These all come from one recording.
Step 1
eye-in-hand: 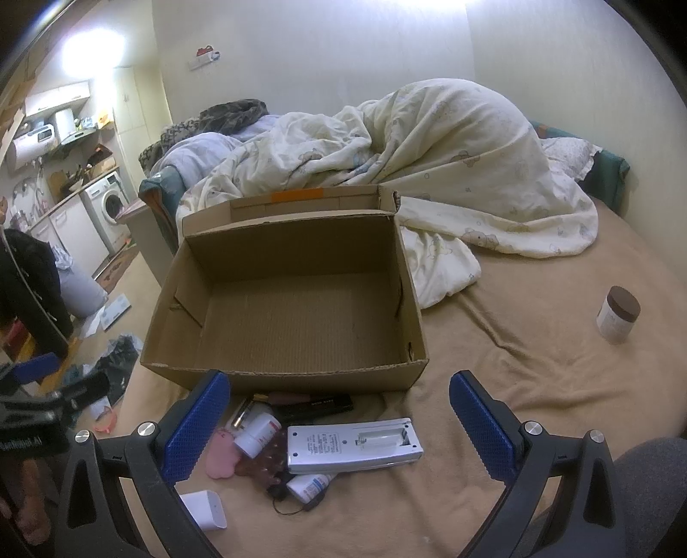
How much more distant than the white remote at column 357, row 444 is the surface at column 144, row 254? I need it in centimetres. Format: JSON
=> {"answer_cm": 67.2}
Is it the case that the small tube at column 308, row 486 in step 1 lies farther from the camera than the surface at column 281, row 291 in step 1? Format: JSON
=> {"answer": false}
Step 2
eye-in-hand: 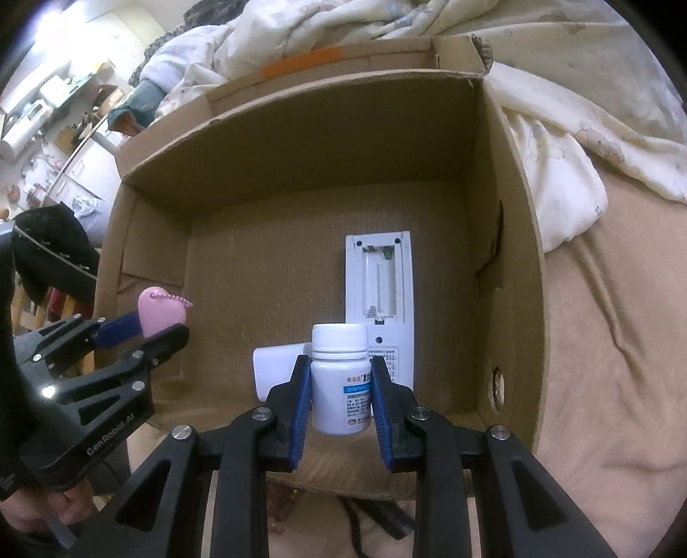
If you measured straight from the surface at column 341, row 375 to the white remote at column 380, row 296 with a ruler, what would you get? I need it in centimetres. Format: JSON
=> {"answer_cm": 7.7}
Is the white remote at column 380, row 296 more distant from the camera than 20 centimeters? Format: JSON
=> {"answer": false}
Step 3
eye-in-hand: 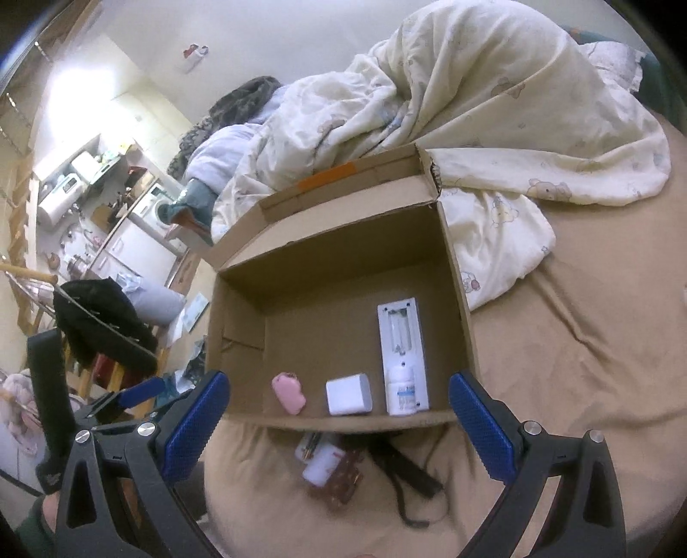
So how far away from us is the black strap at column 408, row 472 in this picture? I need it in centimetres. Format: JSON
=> {"answer_cm": 21.4}
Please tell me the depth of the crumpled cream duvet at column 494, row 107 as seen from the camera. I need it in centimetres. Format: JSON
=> {"answer_cm": 26.8}
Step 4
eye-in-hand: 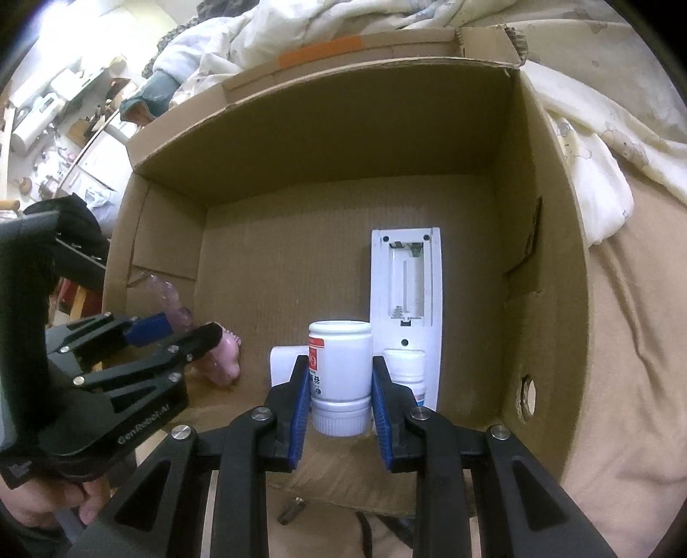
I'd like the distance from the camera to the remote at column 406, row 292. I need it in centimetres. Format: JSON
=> {"answer_cm": 15.8}
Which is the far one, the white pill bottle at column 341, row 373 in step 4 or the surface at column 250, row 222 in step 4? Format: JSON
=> {"answer": "surface at column 250, row 222 in step 4"}
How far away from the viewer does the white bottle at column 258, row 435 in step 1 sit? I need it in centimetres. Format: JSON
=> {"answer_cm": 22.0}
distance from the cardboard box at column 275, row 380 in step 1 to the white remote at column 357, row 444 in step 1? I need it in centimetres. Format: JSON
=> {"answer_cm": 9.4}
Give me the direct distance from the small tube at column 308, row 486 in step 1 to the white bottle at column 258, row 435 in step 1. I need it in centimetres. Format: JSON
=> {"answer_cm": 6.9}
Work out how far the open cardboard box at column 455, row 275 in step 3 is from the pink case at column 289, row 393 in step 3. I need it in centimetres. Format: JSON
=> {"answer_cm": 23.9}
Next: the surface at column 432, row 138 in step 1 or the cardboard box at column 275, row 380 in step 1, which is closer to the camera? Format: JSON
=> {"answer": "cardboard box at column 275, row 380 in step 1"}
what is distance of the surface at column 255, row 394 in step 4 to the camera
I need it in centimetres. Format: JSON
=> {"answer_cm": 19.5}
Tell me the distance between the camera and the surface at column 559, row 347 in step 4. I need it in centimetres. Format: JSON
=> {"answer_cm": 7.3}
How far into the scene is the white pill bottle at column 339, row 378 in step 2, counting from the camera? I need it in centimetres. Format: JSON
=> {"answer_cm": 10.4}
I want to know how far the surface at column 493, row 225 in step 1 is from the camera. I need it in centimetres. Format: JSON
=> {"answer_cm": 44.4}
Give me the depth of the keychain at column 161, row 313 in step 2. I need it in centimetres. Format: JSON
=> {"answer_cm": 15.3}
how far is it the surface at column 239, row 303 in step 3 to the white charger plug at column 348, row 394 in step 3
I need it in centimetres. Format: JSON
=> {"answer_cm": 19.7}
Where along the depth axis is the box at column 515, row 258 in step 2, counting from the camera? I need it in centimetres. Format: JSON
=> {"answer_cm": 9.2}
